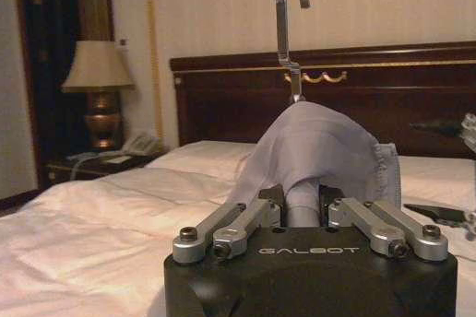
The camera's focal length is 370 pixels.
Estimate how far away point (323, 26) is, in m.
1.95
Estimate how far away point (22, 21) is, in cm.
311.7
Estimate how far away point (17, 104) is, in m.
3.19
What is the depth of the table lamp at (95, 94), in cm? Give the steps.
Real size ~ 58.9 cm
Opposite edges: (87, 127), (108, 41)
Apparent size = sqrt((108 - 87)**2 + (127 - 41)**2) = 89 px
Depth = focal length * real size / apparent size = 370 * 58.9 / 89 = 244.9 cm
